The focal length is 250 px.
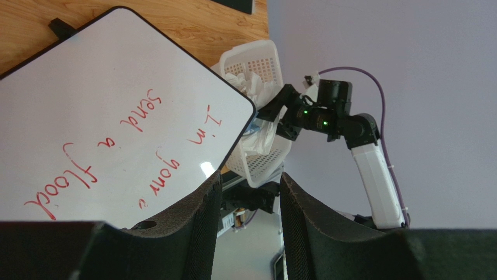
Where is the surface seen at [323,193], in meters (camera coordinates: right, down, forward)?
(0.276, 0.196, 0.963)

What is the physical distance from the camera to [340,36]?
0.802m

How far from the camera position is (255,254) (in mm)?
881

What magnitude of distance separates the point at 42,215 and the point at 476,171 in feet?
3.075

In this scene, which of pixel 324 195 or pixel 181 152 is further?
pixel 324 195

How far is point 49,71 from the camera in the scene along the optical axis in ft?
1.116

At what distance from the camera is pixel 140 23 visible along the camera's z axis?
1.413ft

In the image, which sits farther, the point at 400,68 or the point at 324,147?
the point at 324,147

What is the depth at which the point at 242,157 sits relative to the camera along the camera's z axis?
0.625m

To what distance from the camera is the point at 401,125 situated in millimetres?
757

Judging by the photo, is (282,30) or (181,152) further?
(282,30)

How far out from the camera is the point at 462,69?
65.2cm

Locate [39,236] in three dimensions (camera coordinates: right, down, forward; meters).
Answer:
(-0.028, 0.012, 0.032)

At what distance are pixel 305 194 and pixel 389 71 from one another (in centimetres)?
78.5

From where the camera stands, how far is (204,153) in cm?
39.7

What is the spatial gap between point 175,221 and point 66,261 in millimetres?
46

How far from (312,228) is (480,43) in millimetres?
828
